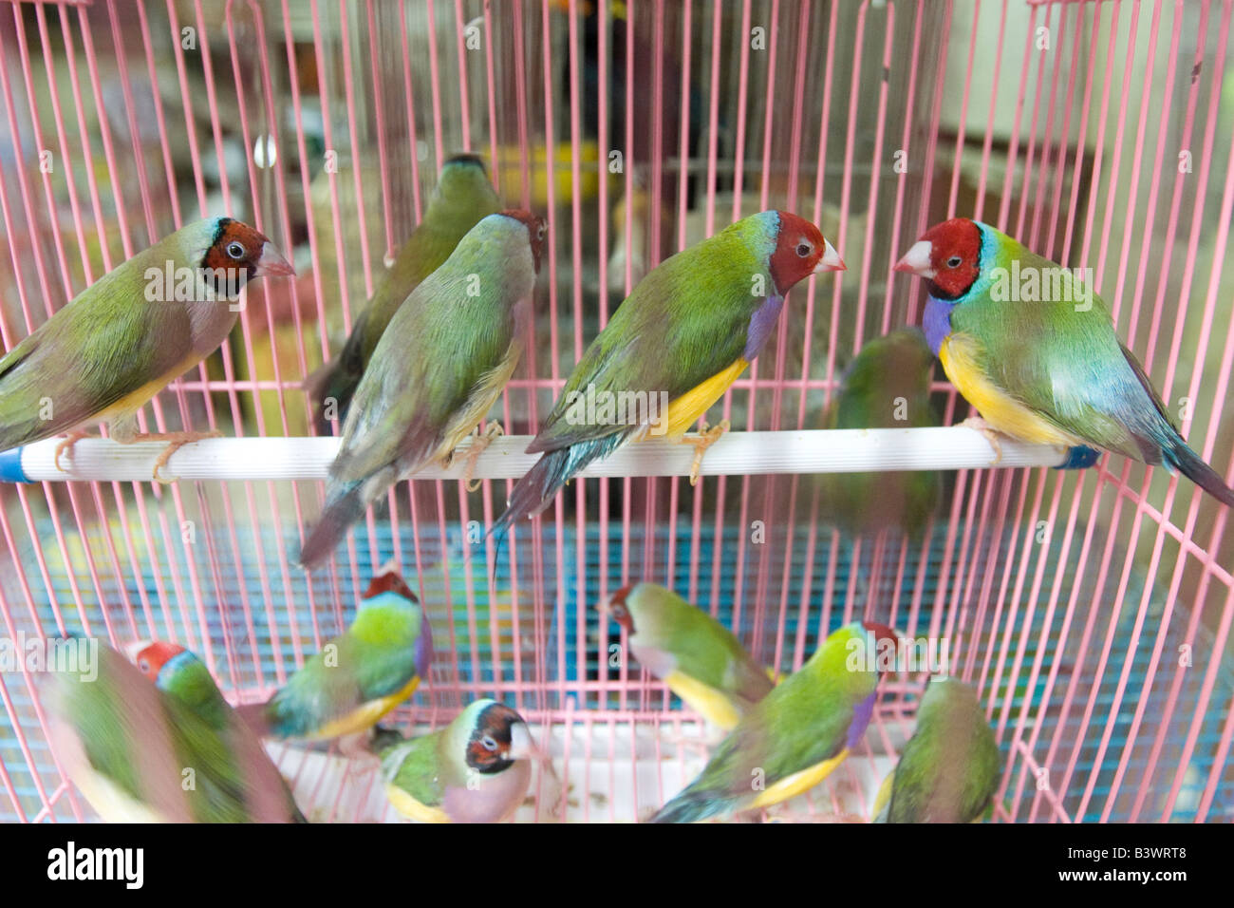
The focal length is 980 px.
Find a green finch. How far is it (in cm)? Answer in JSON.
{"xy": [433, 369], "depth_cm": 24.4}
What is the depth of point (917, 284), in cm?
26.4
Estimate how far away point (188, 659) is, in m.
0.28
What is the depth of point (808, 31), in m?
0.25
